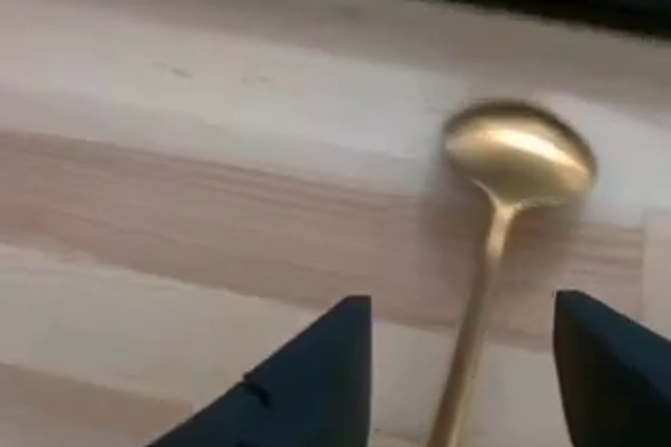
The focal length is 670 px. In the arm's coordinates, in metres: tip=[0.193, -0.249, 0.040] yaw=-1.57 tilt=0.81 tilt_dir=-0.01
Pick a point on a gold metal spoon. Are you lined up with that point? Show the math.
Gold metal spoon: pixel (516, 148)
Where the gripper would land, going straight down: (444, 390)
Error right in the image ~ 0.020 m
Error up in the image ~ 0.062 m
Image right, in the arm's axes = (cos(yaw), sin(yaw)) = (cos(-1.57), sin(-1.57)) = (0.001, -1.000)
Image up, in the arm's axes = (-sin(yaw), cos(yaw)) = (1.000, 0.001)
Move = error right * image right + error up * image up = 0.020 * (0.001, -1.000) + 0.062 * (1.000, 0.001) = (0.062, -0.020) m
New position = tip + move = (0.193, -0.249) + (0.062, -0.020) = (0.255, -0.269) m
Length of the move = sqrt(0.062**2 + (-0.020)**2) = 0.065 m
Lined up (within 0.02 m)? 0.065 >= 0.02, so no
